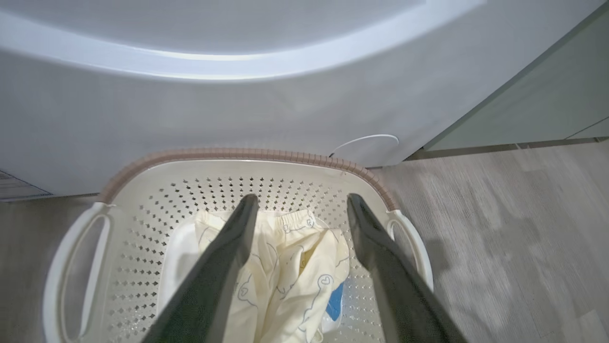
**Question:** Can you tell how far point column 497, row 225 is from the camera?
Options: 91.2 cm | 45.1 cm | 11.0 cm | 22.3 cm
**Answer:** 45.1 cm

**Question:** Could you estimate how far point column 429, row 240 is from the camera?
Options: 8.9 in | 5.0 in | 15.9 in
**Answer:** 15.9 in

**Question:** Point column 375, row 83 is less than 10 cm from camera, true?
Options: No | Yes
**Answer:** No

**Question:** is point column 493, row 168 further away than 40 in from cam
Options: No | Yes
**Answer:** No

